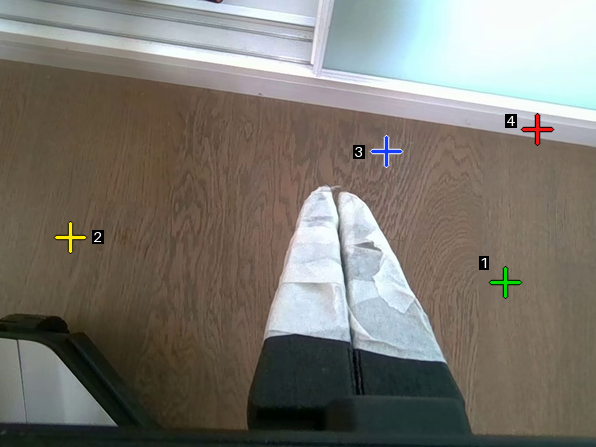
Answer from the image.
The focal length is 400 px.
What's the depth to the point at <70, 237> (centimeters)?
61.9 centimeters or so.
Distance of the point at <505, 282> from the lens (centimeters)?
About 63.5 centimeters from the camera.
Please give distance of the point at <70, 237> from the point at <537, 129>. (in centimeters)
Approximately 77.6 centimeters.
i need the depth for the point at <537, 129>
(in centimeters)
It's roughly 66.1 centimeters from the lens.
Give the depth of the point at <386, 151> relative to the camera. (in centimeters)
It's about 66.7 centimeters away.
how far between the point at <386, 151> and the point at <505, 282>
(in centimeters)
Around 28.3 centimeters.
